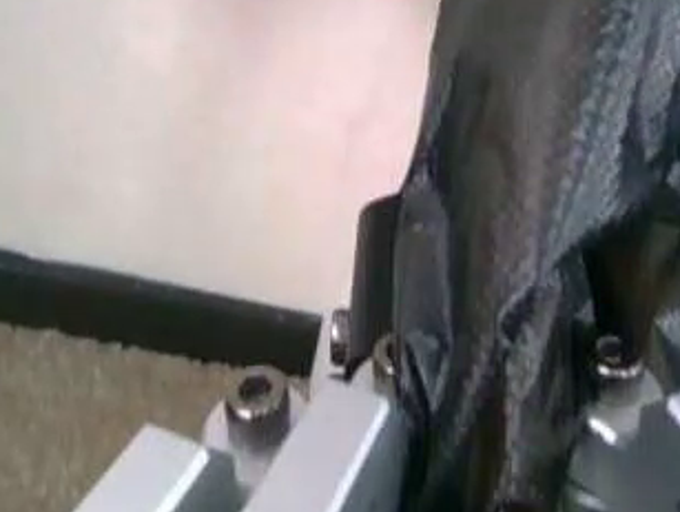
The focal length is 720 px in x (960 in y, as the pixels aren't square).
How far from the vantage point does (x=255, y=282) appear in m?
0.546

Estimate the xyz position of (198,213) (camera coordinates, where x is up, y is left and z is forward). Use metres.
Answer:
(0.022, 0.095, 0.498)

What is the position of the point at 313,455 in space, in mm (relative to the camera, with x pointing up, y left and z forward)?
(-16, 3, 79)

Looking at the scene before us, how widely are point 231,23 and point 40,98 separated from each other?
0.116 metres

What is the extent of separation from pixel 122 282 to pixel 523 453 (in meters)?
0.468

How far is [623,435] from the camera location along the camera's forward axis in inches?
3.45

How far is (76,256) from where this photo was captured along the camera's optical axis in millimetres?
505

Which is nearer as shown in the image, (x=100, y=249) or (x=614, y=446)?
(x=614, y=446)

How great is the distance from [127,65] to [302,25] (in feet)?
0.337

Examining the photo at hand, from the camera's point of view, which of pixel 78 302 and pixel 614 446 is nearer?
pixel 614 446

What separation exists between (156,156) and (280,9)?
0.112m

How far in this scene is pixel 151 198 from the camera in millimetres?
484

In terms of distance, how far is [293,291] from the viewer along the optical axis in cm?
55.7

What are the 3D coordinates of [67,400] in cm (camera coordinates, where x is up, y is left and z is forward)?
(-7.3, 18.4, 51.3)

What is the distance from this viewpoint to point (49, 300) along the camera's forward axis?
20.28 inches

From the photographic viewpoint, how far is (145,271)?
0.524 metres

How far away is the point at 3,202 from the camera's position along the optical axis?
469 millimetres

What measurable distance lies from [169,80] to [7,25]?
0.287 ft

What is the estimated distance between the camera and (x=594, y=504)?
0.304ft

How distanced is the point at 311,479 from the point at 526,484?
0.029m
